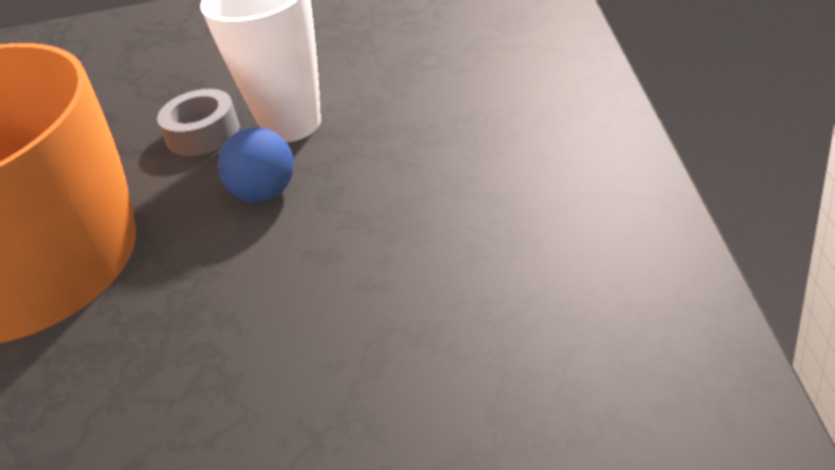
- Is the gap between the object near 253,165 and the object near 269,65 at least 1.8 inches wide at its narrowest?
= No
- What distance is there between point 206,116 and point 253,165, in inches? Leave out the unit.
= 4.9
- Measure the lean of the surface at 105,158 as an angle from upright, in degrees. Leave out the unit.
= 2
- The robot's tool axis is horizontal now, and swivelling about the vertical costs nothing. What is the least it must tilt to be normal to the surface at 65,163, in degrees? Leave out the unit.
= 1
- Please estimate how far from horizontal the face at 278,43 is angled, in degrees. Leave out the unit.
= 84
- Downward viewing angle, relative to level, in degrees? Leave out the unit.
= 40
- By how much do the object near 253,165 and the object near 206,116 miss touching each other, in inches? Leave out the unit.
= 1.8
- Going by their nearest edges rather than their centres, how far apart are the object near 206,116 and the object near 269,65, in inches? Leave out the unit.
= 0.5
